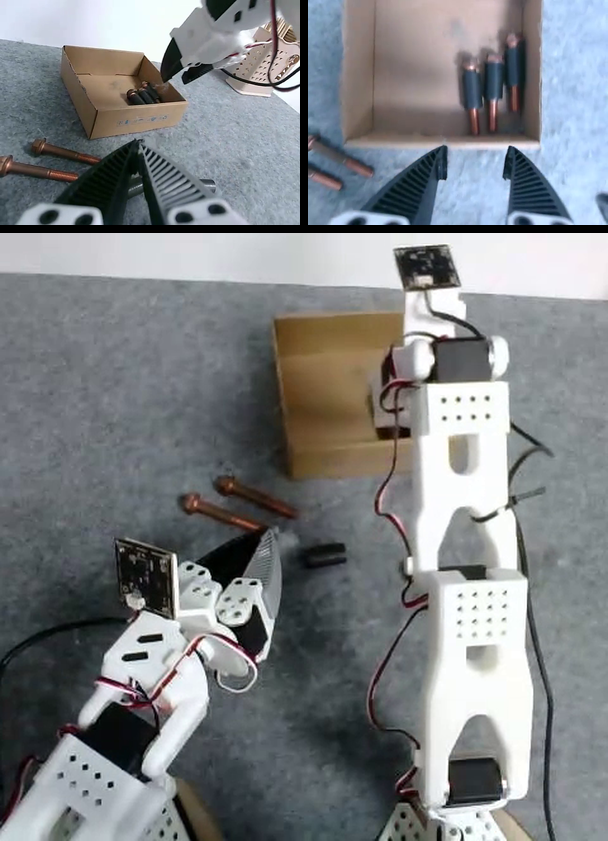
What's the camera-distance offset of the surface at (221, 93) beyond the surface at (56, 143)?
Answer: It's 0.280m farther away.
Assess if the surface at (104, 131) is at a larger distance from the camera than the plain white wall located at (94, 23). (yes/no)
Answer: No
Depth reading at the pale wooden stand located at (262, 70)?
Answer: It's about 0.536m away.
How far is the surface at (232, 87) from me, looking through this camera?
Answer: That's 0.585m.
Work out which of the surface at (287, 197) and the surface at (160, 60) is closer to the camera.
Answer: Looks like the surface at (287, 197).
